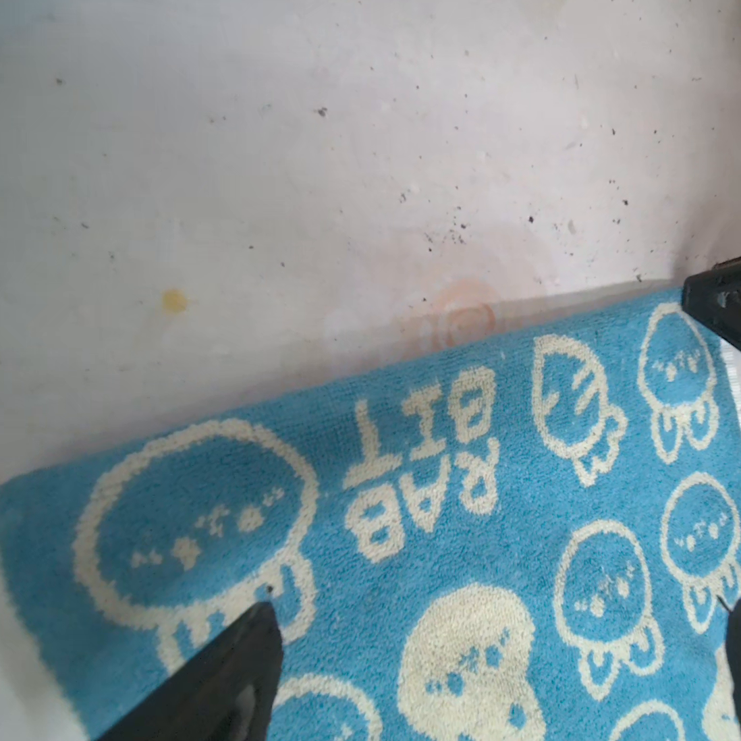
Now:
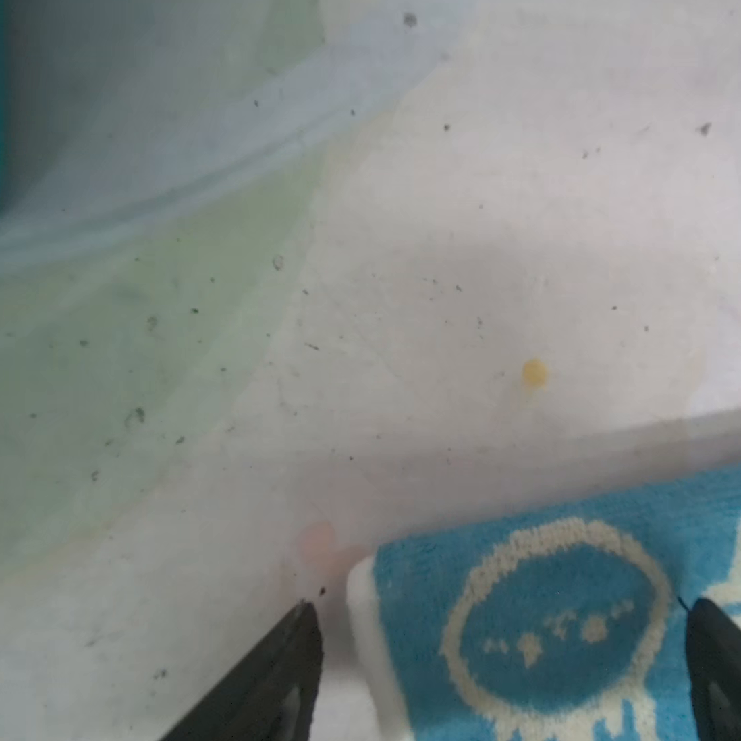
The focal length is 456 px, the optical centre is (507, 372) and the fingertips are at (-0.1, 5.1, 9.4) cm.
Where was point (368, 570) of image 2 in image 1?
out of view
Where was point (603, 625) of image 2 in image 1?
[258, 514]
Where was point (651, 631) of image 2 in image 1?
[304, 511]
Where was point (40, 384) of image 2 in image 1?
out of view
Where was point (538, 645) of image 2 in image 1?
[194, 547]
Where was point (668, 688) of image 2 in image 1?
[321, 548]
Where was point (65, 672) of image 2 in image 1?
out of view
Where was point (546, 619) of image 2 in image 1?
[197, 519]
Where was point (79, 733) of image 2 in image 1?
out of view
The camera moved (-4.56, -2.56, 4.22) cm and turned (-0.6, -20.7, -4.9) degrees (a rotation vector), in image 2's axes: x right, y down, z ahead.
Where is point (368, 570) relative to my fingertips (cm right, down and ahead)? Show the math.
Match in image 1: out of view, so can't triangulate
Depth ≈ 9.9 cm
Right of the camera ≈ -3.0 cm
Down from the camera ≈ 4.1 cm
Offset = (right, down, depth) - fingertips = (-3.0, 4.1, 9.9) - (-0.1, 5.1, 9.4) = (-2.9, -1.0, 0.5) cm
Would the fingertips close on that exact spot? maybe
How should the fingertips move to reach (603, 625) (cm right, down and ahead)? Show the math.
Match in image 1: (258, 514)
Lens distortion: small
Without the rotation = (258, 514) rotated by (0.6, 20.7, 4.9) degrees = (434, 480)
Shift in x = 434 - 603 = -169 px
Pixels from centre = 434 - 507 = -73 px
Depth = (focal length * move right - pixels from centre * move ahead) / shift = (456 * (-4.56) - (-73) * 4.22) / (-169) = (-2079.36 - (-308.06)) / (-169) = -1771.3 / (-169) = 10.5 cm
Right of the camera ≈ 2.2 cm
Down from the camera ≈ 5.5 cm
Offset = (right, down, depth) - fingertips = (2.2, 5.5, 10.5) - (-0.1, 5.1, 9.4) = (2.3, 0.4, 1.1) cm
Would the fingertips close on that exact spot? maybe
